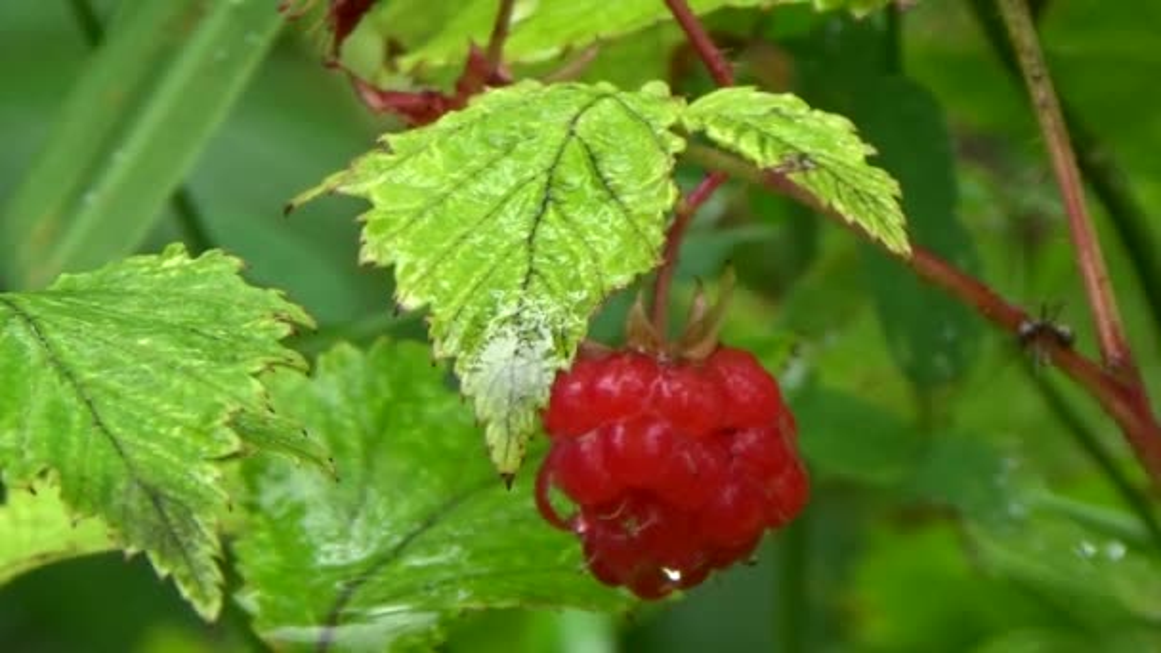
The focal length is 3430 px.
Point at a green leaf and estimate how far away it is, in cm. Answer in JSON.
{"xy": [520, 231], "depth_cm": 20.4}
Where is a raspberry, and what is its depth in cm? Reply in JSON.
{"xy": [669, 464], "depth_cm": 21.5}
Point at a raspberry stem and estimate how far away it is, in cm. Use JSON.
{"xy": [676, 245], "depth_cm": 22.2}
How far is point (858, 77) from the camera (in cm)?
28.3
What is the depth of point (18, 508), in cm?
24.6
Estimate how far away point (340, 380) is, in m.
0.253
